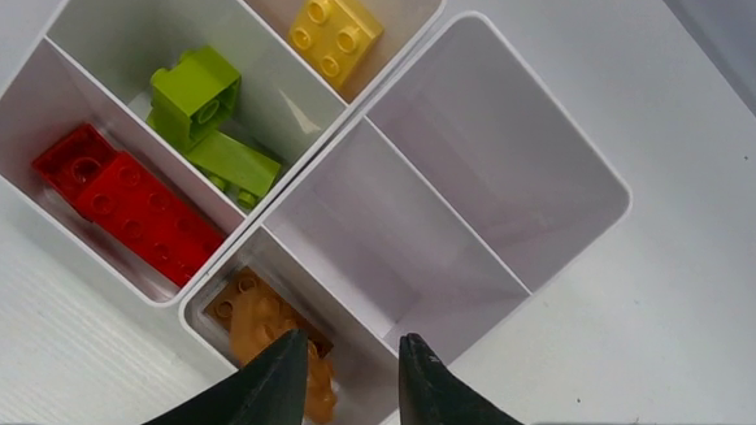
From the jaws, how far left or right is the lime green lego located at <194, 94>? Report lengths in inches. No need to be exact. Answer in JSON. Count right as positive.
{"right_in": -3}
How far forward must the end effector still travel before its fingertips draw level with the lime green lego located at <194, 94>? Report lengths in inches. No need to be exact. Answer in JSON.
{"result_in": 4}
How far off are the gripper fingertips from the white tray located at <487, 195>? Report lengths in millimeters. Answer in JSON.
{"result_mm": 134}
